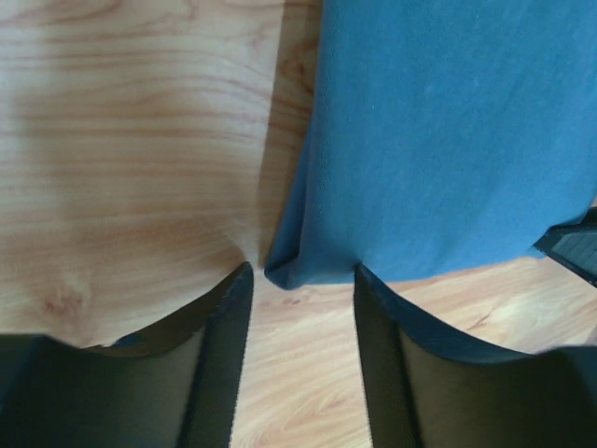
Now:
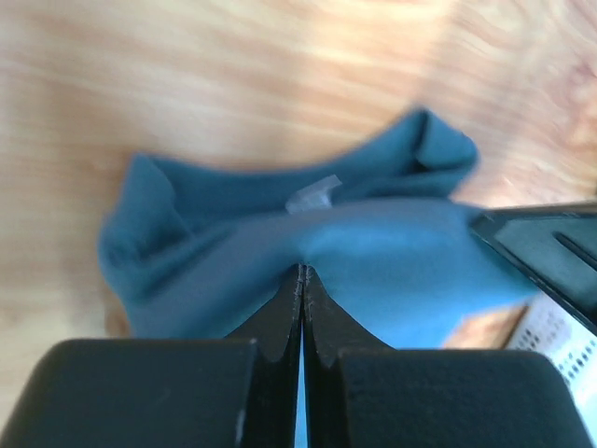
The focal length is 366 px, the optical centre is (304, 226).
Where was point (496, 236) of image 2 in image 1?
moved
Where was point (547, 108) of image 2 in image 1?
out of view
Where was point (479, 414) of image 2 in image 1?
on the gripper
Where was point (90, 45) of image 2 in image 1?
out of view
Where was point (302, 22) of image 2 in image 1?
out of view
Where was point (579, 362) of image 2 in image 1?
out of view
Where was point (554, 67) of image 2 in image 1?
out of view
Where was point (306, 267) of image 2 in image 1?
moved
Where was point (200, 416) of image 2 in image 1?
on the gripper
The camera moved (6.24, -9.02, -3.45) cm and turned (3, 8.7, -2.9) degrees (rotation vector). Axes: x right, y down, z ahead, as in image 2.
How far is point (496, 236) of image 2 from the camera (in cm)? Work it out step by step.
Same point in image 1: it moved, so can't triangulate
Estimated depth ≈ 18.2 cm
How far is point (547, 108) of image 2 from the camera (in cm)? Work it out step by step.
Same point in image 1: out of view, so can't triangulate
Estimated depth ≈ 29.6 cm
